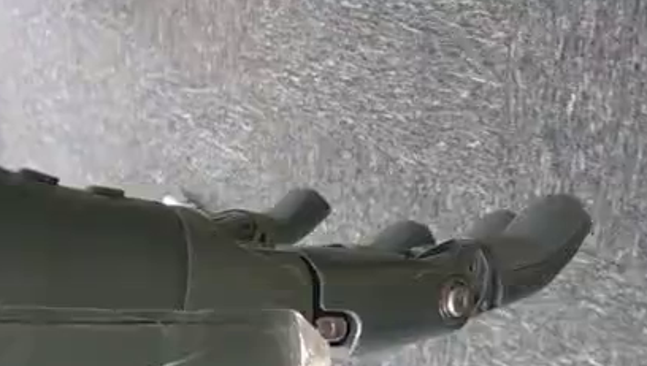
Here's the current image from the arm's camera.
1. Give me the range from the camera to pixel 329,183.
Around 929 millimeters
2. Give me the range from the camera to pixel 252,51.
Around 1014 millimeters
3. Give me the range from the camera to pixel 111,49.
Around 1416 millimeters
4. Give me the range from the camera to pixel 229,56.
Around 1071 millimeters
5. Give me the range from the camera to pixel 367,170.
Around 863 millimeters
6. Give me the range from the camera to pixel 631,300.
Around 603 millimeters
